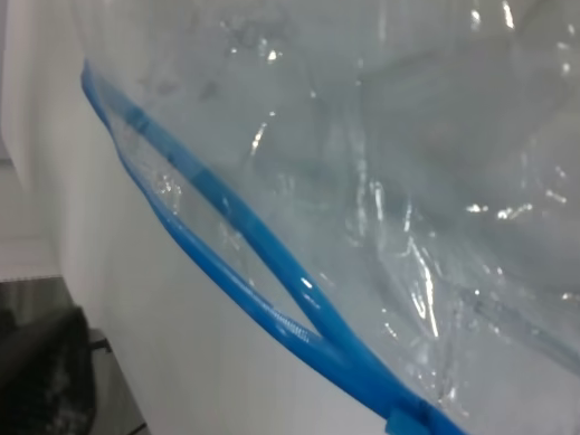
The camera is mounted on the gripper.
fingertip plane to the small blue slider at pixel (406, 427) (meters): 0.014
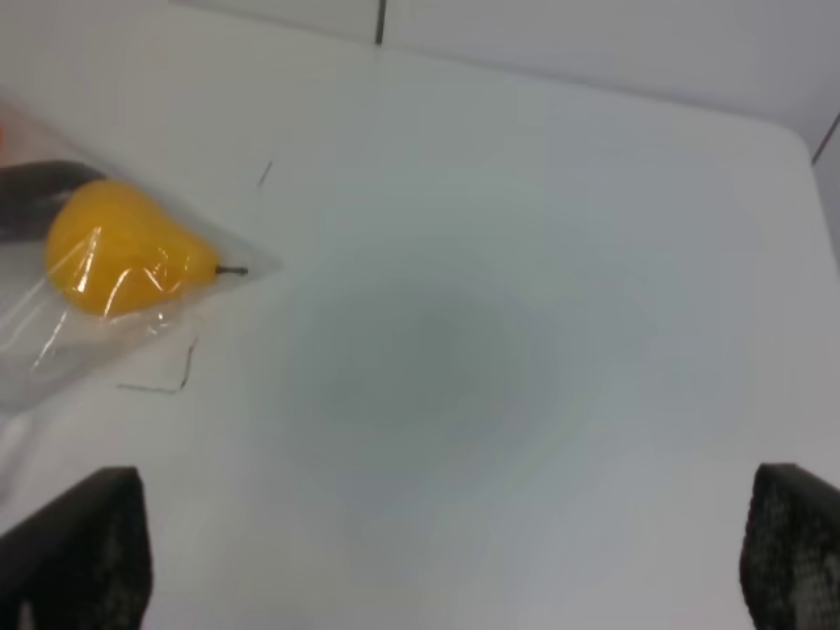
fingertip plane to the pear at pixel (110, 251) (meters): 0.354
